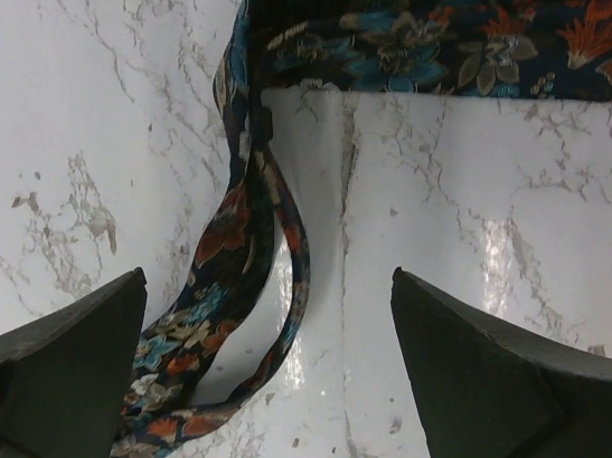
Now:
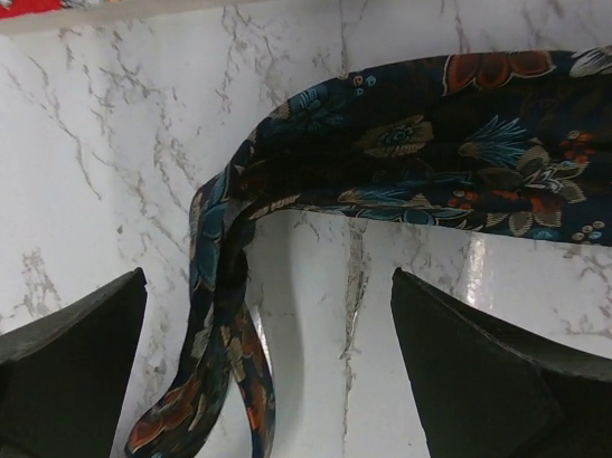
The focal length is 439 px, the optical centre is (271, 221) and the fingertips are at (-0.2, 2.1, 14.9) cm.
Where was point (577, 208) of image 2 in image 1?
[532, 62]
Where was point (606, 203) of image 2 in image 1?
[555, 55]
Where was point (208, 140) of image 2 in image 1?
[223, 42]
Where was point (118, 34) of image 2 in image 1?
out of view
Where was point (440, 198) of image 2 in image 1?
[418, 60]
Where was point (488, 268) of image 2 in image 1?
[461, 134]
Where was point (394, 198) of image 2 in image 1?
[380, 66]
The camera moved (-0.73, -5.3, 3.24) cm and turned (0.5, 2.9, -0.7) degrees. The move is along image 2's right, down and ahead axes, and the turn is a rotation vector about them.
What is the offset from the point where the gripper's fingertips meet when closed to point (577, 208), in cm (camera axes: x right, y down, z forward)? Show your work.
Same point in image 1: (532, 62)
Lens distortion: small
Corrected for the turn = (532, 62) rotated by (-0.5, -2.9, 0.7) degrees = (504, 74)
Parallax in y = 74 - 208 = -134 px
Pixels from centre = 74 - 221 = -147 px
Depth = (focal length * move down - pixels from centre * move ahead) / parallax = (439 * (-5.3) - (-147) * 3.24) / (-134) = (-2326.7 - (-476.28)) / (-134) = -1850.42 / (-134) = 13.8 cm
Right of the camera ~ 9.8 cm
Down from the camera ~ -0.4 cm
From the fingertips = (right, down, depth) - fingertips = (9.8, -0.4, 13.8) - (-0.2, 2.1, 14.9) = (10.0, -2.5, -1.1) cm
Between the fingers? no
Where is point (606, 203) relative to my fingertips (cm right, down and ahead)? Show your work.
Same point in image 1: (555, 55)
Lens distortion: small
Corrected for the turn = (555, 55) rotated by (-0.5, -2.9, 0.7) degrees = (526, 68)
Parallax in y = 68 - 203 = -135 px
Pixels from centre = 68 - 221 = -153 px
Depth = (focal length * move down - pixels from centre * move ahead) / parallax = (439 * (-5.3) - (-153) * 3.24) / (-135) = (-2326.7 - (-495.72)) / (-135) = -1830.98 / (-135) = 13.6 cm
Right of the camera = (x - centre x) * depth / focal length = (606 - 271) * 13.6 / 439 = 10.4 cm
Down from the camera = (y - centre y) * depth / focal length = (203 - 221) * 13.6 / 439 = -0.6 cm
From the fingertips = (right, down, depth) - fingertips = (10.4, -0.6, 13.6) - (-0.2, 2.1, 14.9) = (10.6, -2.7, -1.3) cm
Between the fingers? no
